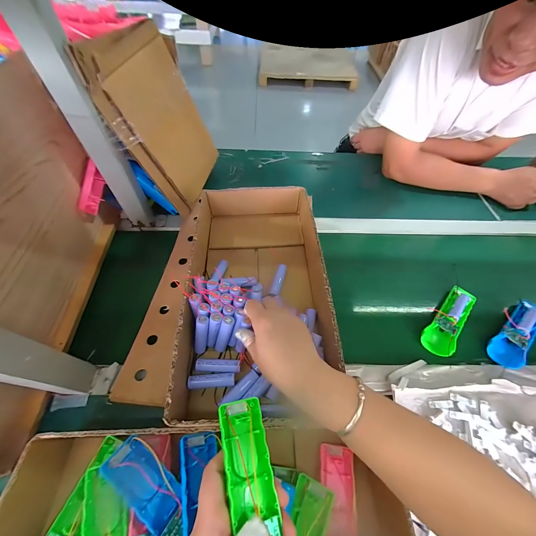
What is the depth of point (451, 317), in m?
0.451
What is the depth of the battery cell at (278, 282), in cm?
47.2
